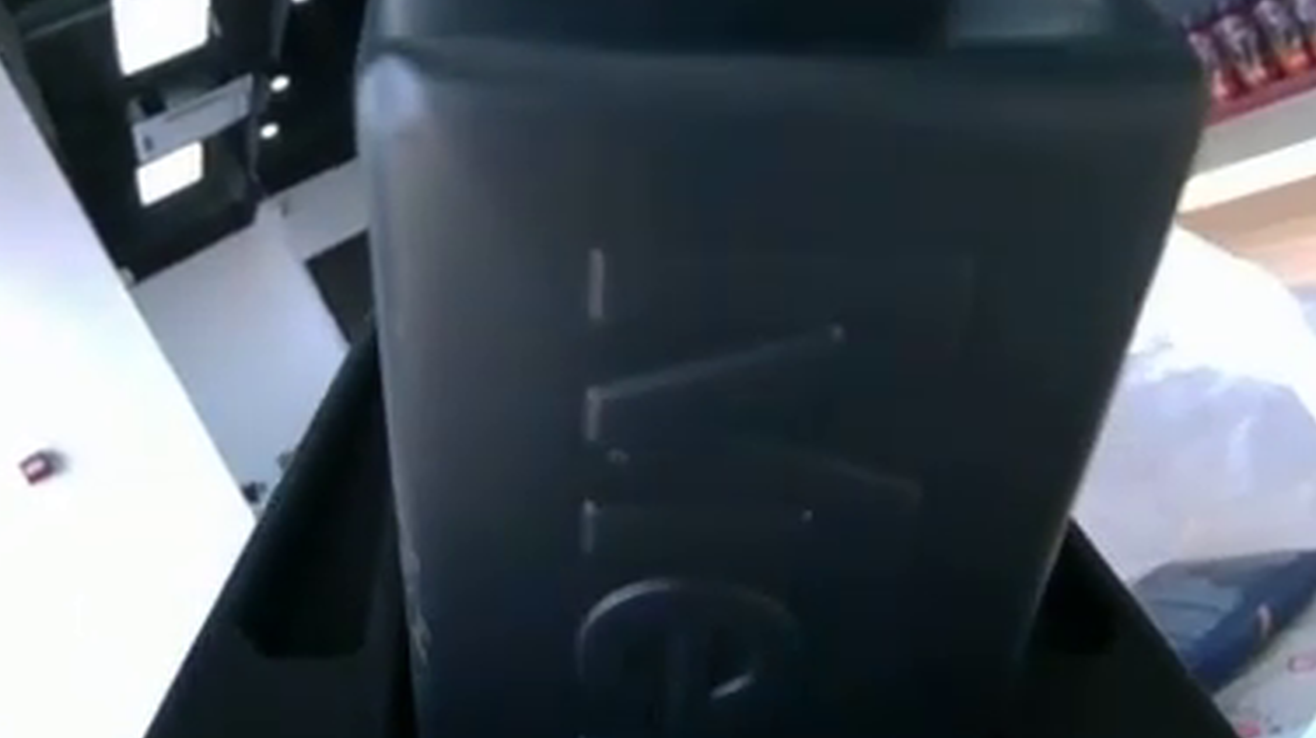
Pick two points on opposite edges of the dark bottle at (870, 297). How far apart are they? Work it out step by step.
Physical span ≈ 3.7 cm
Opposite edges: (379, 297), (1142, 297)
Span in pixels = 1142 − 379 = 763 px
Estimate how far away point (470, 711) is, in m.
0.072
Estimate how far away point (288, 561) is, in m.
0.086
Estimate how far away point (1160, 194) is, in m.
0.053
